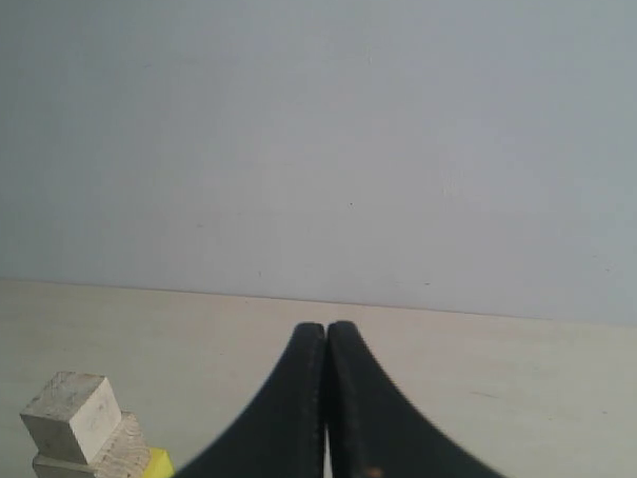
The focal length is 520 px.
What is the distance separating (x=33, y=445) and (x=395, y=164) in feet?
1.739

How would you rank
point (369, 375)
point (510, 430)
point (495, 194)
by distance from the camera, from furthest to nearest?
point (495, 194), point (510, 430), point (369, 375)

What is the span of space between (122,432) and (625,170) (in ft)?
1.745

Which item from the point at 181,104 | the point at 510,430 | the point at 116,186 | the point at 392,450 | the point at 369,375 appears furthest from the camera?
the point at 116,186

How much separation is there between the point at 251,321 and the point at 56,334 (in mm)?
300

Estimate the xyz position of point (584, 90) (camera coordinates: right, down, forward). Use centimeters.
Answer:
(26.5, -14.9, 51.4)

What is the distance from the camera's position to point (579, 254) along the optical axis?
60.8 centimetres

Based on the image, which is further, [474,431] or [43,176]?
[43,176]

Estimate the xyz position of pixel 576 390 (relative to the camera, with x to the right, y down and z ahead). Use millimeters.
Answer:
(276, 161, 568)

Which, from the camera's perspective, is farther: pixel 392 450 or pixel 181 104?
pixel 181 104

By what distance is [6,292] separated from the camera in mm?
917

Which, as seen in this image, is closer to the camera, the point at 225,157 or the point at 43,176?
the point at 225,157

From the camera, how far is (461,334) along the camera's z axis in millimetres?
664

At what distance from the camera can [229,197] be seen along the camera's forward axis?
0.716m

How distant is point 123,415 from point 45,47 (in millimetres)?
524

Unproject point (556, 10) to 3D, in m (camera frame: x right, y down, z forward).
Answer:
(0.225, -0.216, 0.485)

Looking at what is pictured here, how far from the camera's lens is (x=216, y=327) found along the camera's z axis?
2.446ft

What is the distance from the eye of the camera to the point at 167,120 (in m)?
0.679

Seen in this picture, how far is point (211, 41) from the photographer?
0.603 metres

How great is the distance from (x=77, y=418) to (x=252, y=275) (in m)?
0.449

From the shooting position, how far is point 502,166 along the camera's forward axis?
57.9 cm

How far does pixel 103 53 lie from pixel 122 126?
3.85 inches

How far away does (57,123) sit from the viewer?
737 millimetres
